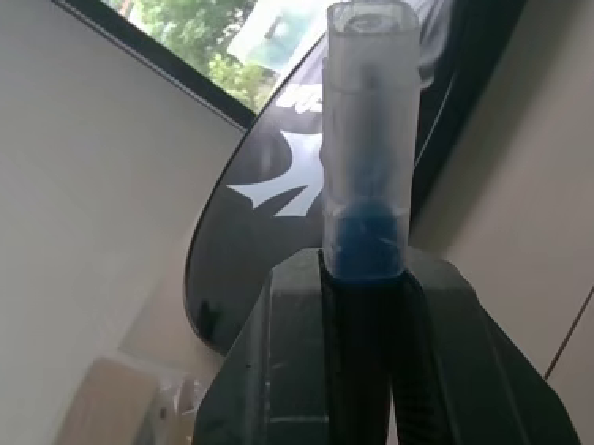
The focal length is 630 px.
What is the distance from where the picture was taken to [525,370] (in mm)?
69

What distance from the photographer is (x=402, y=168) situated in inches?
3.27

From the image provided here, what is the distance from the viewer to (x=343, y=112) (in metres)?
0.08

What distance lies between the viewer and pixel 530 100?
302 mm

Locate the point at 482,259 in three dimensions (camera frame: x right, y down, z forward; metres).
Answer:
(0.082, 0.016, 0.276)

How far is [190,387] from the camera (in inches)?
13.59

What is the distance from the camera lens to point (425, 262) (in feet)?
0.29

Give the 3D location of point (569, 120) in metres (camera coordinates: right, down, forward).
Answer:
(0.123, -0.046, 0.279)

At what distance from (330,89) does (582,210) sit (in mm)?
205

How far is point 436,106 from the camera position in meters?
0.30

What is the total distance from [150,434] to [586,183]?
254 millimetres

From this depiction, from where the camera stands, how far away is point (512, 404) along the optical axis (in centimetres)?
6.5

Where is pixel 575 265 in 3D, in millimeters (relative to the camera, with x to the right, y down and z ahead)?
(110, 17, 244)

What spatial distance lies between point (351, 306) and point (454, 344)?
1.7 centimetres

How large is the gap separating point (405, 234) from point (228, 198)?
35.7cm

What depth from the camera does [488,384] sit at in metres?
0.07
